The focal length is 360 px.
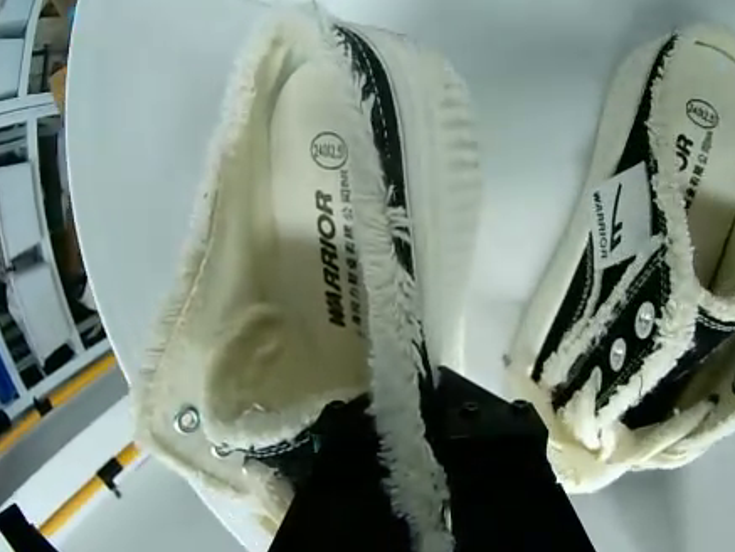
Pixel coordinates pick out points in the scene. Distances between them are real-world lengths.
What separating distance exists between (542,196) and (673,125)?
0.250 ft

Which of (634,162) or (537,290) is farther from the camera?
(537,290)

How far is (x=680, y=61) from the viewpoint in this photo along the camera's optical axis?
0.083m

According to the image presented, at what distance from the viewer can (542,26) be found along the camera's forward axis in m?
0.125

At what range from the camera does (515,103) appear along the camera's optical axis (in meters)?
0.147

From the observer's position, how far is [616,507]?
0.592ft

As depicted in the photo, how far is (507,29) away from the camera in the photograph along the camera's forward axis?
13.4 cm

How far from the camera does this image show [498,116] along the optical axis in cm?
15.3

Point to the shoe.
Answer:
(298, 337)

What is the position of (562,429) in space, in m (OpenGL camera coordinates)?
(0.082, -0.070, -0.129)

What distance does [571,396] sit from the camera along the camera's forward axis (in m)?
0.128

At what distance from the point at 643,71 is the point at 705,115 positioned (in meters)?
0.035

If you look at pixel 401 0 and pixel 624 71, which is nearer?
pixel 624 71

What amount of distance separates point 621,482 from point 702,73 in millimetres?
288

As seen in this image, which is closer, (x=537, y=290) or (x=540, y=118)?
(x=540, y=118)

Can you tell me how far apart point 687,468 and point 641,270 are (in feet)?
0.812

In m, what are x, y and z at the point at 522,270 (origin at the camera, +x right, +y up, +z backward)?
(0.082, 0.002, -0.177)

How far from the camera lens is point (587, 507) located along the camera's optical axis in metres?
0.192
